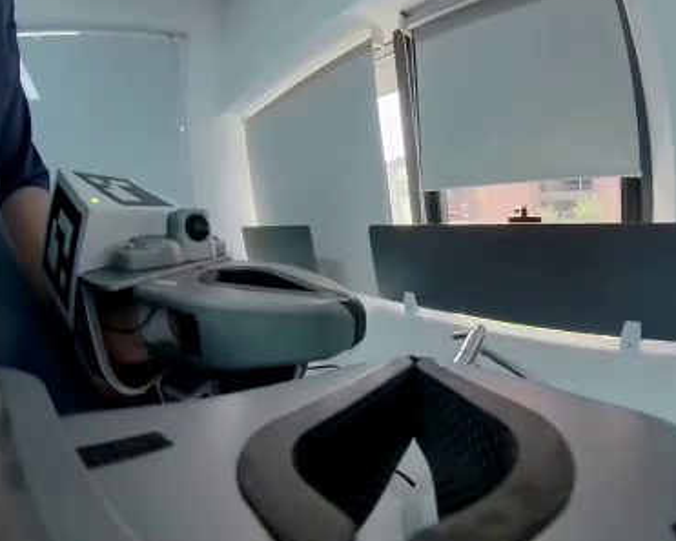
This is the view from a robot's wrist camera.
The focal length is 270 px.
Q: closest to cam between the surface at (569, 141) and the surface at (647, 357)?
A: surface at (647, 357)
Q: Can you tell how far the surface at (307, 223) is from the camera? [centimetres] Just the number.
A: 149.8
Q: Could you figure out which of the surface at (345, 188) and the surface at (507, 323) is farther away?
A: surface at (345, 188)
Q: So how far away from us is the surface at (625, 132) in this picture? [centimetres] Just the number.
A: 39.1
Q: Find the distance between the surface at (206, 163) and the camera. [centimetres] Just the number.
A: 183.0
